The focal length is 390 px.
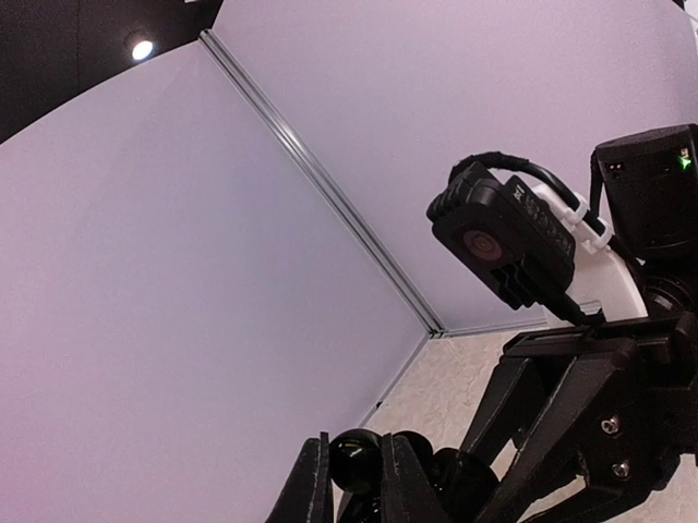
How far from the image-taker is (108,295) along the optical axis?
0.602 m

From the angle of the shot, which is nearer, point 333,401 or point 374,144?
point 374,144

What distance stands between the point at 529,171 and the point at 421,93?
54.3cm

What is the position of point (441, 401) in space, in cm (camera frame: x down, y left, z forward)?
(25.8, -16.8, 66.9)

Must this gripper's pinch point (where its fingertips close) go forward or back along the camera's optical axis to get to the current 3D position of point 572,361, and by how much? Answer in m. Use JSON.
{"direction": "forward", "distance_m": 0.024}

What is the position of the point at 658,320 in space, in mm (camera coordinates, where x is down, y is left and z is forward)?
(21, -109, 105)

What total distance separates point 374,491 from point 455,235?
0.306 feet

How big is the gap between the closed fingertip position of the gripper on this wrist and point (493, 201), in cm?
8.4

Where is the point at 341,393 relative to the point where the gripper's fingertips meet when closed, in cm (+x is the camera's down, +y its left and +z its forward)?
(23.4, 1.9, 70.8)

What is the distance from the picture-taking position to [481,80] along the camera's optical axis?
52.2 cm

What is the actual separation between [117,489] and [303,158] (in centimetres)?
79.8

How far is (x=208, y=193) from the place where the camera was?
74.7 centimetres

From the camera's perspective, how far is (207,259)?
0.720 m

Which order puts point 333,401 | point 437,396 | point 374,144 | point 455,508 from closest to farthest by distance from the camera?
1. point 455,508
2. point 437,396
3. point 374,144
4. point 333,401

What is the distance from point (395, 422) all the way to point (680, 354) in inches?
26.60

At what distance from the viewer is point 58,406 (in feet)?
1.656

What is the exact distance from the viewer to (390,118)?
673 mm

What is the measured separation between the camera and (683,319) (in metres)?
0.095

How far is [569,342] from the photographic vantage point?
5.21 inches

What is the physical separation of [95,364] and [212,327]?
23.7 cm

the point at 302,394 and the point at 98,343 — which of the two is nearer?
the point at 98,343

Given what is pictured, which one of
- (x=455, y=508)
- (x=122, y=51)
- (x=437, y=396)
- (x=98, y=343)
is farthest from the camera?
(x=122, y=51)

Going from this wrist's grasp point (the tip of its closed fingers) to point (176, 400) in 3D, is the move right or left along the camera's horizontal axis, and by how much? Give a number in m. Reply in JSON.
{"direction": "left", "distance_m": 0.319}

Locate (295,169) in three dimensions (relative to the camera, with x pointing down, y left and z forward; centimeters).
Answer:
(-21.5, 12.8, 86.9)

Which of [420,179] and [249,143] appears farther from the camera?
[249,143]

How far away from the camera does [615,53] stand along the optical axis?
0.368 meters

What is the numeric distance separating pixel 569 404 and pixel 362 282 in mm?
793
